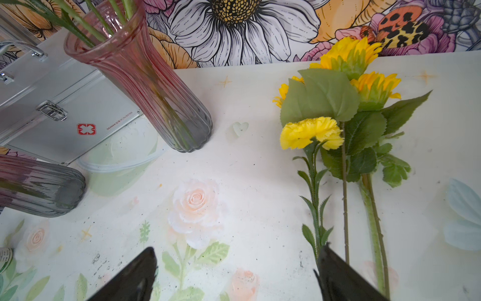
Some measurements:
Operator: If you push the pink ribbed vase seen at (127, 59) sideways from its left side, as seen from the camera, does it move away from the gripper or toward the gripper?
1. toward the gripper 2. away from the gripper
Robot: 1. toward the gripper
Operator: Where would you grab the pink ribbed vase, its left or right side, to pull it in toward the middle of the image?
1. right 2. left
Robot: 1. right
